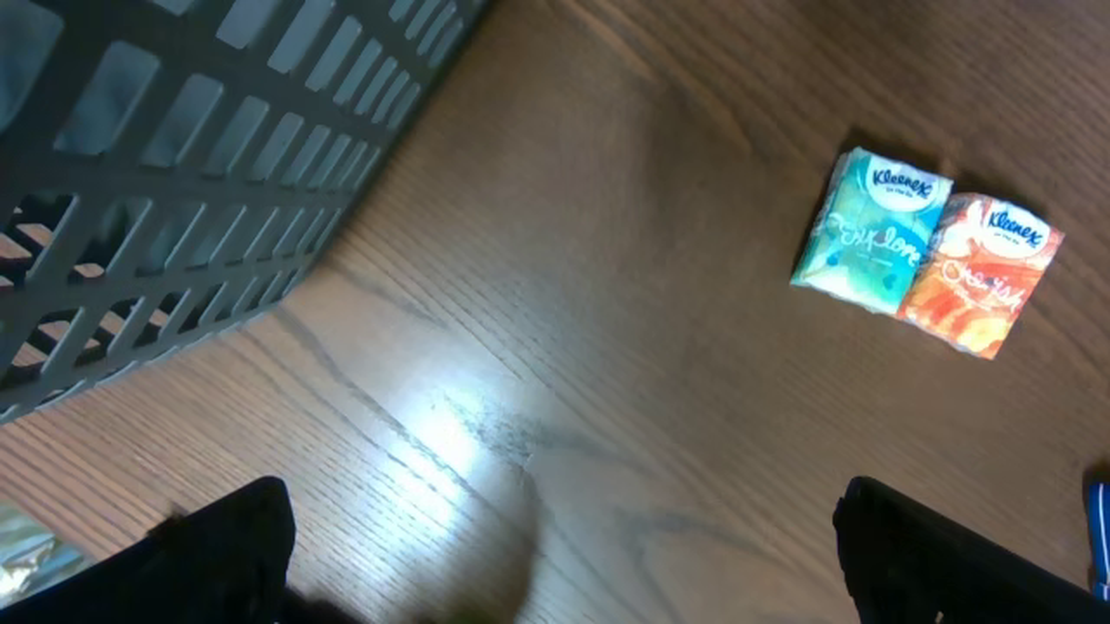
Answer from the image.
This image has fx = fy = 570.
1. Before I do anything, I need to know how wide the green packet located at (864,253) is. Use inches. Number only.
2.2
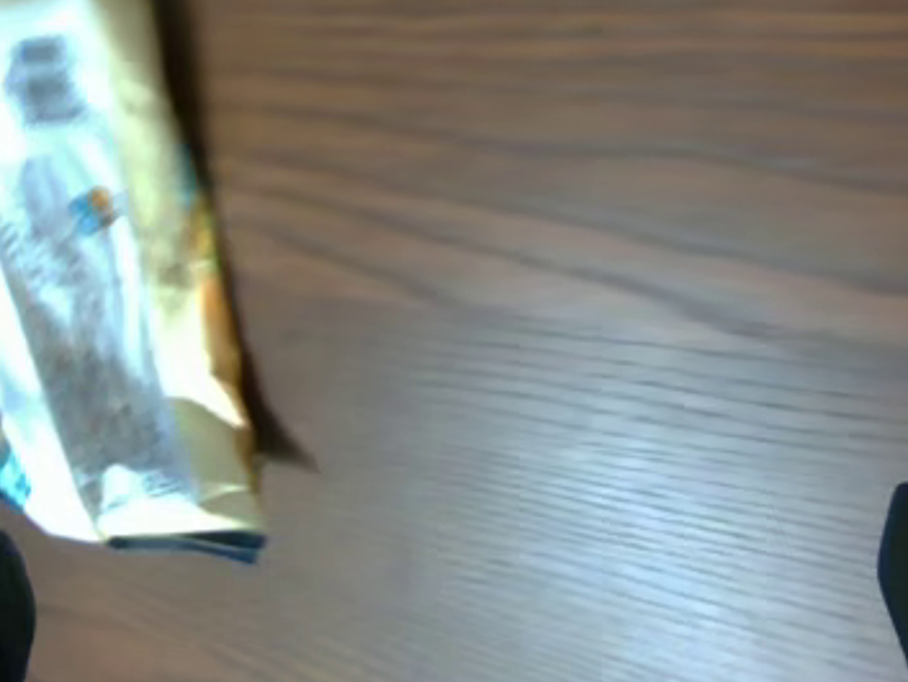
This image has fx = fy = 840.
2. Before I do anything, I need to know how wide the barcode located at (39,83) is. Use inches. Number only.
0.7
